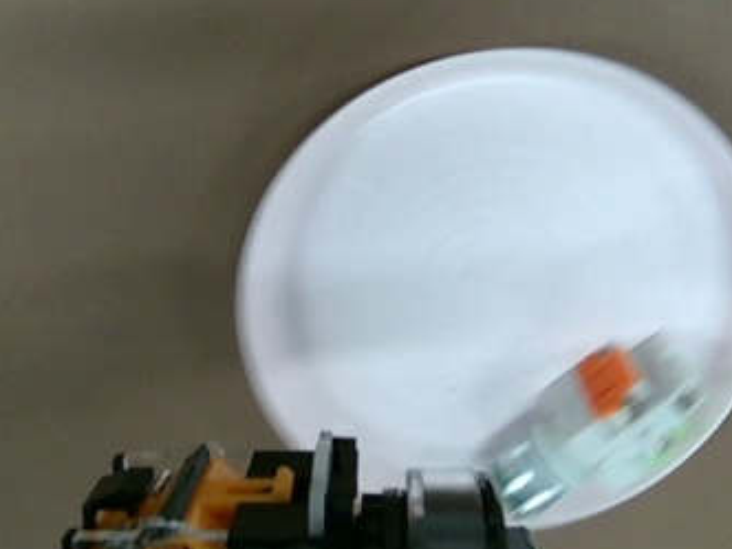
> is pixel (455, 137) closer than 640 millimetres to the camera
Yep
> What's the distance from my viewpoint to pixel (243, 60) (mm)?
Pixel (243, 60) sits about 287 millimetres away.
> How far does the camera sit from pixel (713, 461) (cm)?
Roughly 34.6 centimetres from the viewpoint.
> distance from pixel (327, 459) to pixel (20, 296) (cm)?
About 22.0 centimetres, straight-line.
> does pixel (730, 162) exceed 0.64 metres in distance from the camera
Nope
